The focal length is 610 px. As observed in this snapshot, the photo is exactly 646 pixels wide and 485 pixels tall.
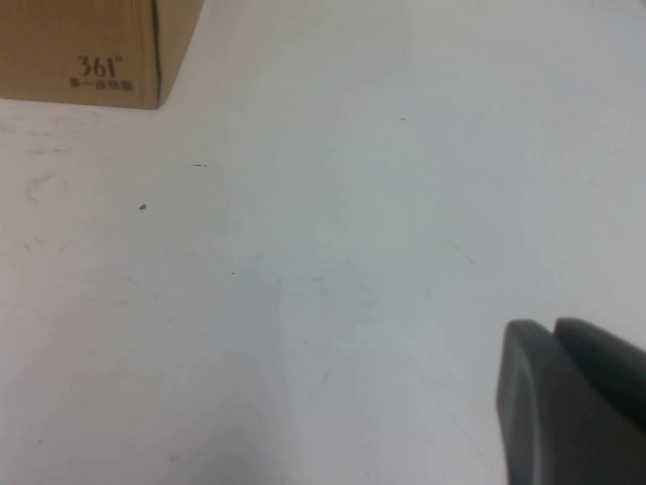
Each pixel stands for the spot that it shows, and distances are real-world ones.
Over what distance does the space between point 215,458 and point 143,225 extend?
14.2 centimetres

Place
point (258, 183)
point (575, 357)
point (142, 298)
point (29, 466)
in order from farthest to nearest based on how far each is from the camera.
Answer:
point (258, 183) → point (142, 298) → point (29, 466) → point (575, 357)

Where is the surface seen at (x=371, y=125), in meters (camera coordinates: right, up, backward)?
(0.034, 0.087, -0.412)

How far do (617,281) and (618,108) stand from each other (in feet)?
0.610

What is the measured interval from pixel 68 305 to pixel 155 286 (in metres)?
0.040

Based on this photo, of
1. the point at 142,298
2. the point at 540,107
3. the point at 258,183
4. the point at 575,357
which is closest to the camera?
the point at 575,357

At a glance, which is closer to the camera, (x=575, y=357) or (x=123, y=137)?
(x=575, y=357)

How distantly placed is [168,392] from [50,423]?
0.046 meters

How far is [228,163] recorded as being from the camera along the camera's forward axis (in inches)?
14.66

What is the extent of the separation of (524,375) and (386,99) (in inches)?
14.15

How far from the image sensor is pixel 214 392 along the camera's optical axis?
259 mm

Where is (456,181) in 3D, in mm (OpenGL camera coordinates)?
(83, 45, -375)

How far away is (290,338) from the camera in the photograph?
28.2 centimetres

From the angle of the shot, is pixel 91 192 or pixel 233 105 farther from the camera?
pixel 233 105

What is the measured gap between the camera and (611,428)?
0.228ft

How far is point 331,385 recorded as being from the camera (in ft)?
0.870

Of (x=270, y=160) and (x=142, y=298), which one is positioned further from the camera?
(x=270, y=160)

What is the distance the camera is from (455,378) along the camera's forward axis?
271 mm

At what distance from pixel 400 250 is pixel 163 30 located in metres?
0.205

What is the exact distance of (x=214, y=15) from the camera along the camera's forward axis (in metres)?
0.510

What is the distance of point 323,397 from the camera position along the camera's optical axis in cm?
26.1

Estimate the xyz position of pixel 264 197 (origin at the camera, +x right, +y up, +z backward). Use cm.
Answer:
(-3.2, 3.3, -35.2)

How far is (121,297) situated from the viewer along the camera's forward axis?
0.959 feet
